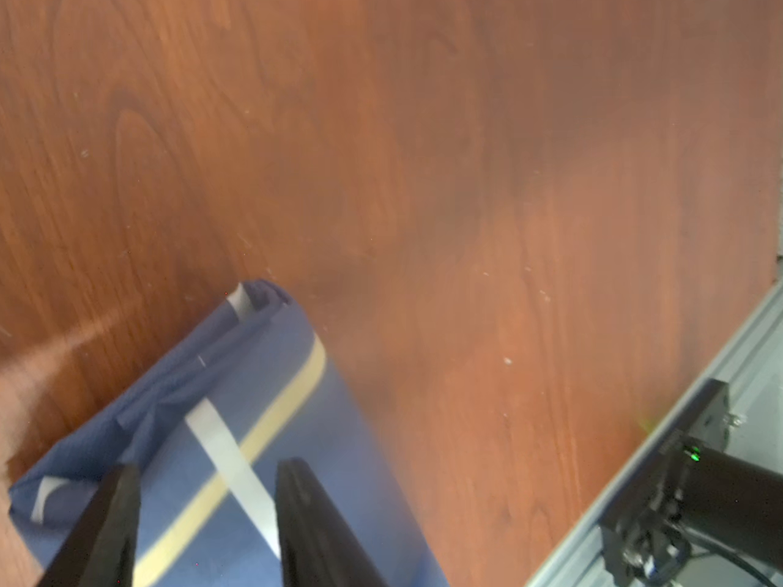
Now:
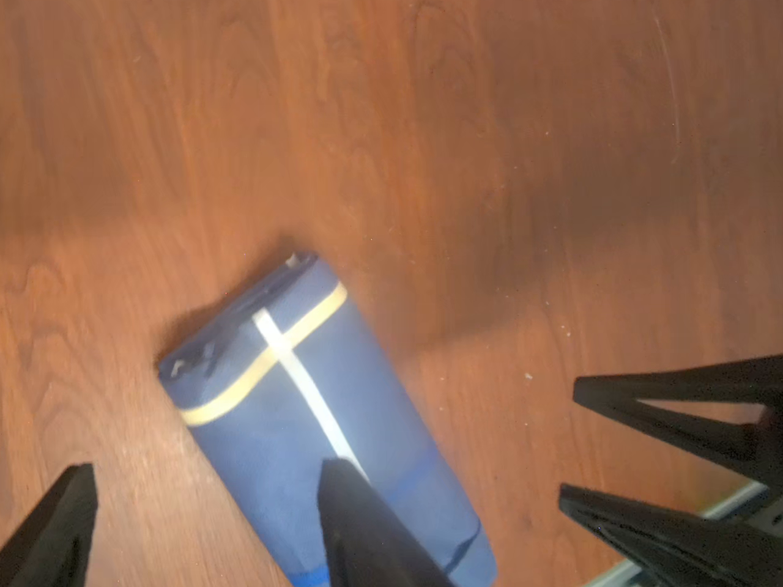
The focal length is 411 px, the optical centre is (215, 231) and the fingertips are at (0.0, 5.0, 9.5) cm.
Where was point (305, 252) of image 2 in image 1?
[258, 289]
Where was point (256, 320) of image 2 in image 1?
[194, 426]
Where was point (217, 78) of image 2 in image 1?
[13, 4]
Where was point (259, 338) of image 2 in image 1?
[200, 458]
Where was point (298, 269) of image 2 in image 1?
[256, 322]
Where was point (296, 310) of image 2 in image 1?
[258, 399]
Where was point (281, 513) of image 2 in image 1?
out of view
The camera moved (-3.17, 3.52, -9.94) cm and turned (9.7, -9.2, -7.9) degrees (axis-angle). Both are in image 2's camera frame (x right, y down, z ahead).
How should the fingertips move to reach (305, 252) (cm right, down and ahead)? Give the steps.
Match in image 1: (258, 289)
Lens distortion: small
With the camera's turn undone = (258, 289) rotated by (-9.7, 9.2, 7.9) degrees = (316, 376)
Shift in y = 376 - 252 = 124 px
Pixels from centre = 376 - 231 = 145 px
Depth = (focal length * move down - pixels from centre * move ahead) / shift = (411 * 3.52 - 145 * (-9.94)) / 124 = (1446.72 - (-1441.3)) / 124 = 2888.02 / 124 = 23.3 cm
Right of the camera = (x - centre x) * depth / focal length = (305 - 215) * 23.3 / 411 = 5.1 cm
Down from the camera = (y - centre y) * depth / focal length = (252 - 231) * 23.3 / 411 = 1.2 cm
From the fingertips = (right, down, depth) - fingertips = (5.1, 1.2, 23.3) - (0.0, 5.0, 9.5) = (5.1, -3.8, 13.8) cm
Between the fingers? no
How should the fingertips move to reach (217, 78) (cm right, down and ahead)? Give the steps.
Match in image 1: (13, 4)
Lens distortion: small
With the camera's turn undone = (13, 4) rotated by (-9.7, 9.2, 7.9) degrees = (125, 79)
Shift in x = 125 - 217 = -92 px
Pixels from centre = 125 - 215 = -90 px
Depth = (focal length * move right - pixels from centre * move ahead) / shift = (411 * (-3.17) - (-90) * (-9.94)) / (-92) = (-1302.87 - 894.6) / (-92) = -2197.47 / (-92) = 23.9 cm
Right of the camera ≈ 0.1 cm
Down from the camera ≈ -8.4 cm
From the fingertips = (right, down, depth) - fingertips = (0.1, -8.4, 23.9) - (0.0, 5.0, 9.5) = (0.1, -13.4, 14.4) cm
Between the fingers? no
